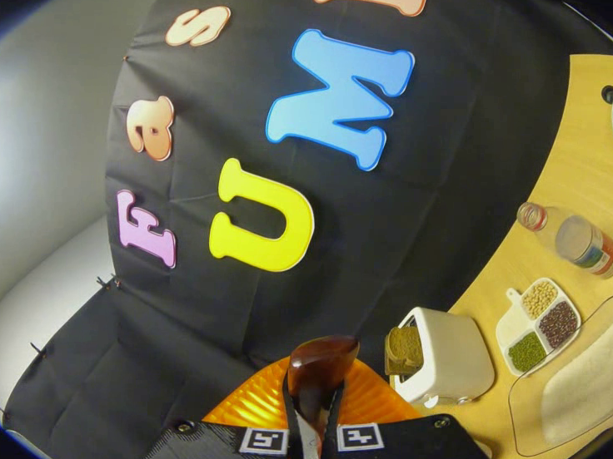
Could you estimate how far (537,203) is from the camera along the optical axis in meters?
0.409

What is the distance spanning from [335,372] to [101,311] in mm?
1232

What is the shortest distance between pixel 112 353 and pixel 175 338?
1.334ft

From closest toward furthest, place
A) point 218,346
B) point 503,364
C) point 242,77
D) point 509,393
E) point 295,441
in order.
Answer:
point 295,441
point 509,393
point 503,364
point 242,77
point 218,346

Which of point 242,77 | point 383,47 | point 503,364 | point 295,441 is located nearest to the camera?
point 295,441

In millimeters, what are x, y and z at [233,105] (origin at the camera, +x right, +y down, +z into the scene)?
(-193, -376, 628)

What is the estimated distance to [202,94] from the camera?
0.635 meters

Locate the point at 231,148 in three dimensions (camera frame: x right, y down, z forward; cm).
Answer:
(-20.2, -24.9, 67.8)

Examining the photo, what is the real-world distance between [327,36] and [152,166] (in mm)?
691

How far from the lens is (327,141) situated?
60.7 cm

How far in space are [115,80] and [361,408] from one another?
220.7 cm

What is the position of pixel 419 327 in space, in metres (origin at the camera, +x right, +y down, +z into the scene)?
(0.214, 0.209, 0.449)

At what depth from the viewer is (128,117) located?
724 millimetres

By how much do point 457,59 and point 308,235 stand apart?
642 millimetres

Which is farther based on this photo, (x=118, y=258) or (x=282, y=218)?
(x=118, y=258)

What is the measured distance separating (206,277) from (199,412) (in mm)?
647

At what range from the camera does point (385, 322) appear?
0.752 meters

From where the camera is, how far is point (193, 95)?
0.643 meters

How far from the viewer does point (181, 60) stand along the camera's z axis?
1.975ft

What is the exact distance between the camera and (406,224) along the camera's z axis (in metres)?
0.632

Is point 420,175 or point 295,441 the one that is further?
point 420,175

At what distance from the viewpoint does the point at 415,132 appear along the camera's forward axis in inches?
21.22
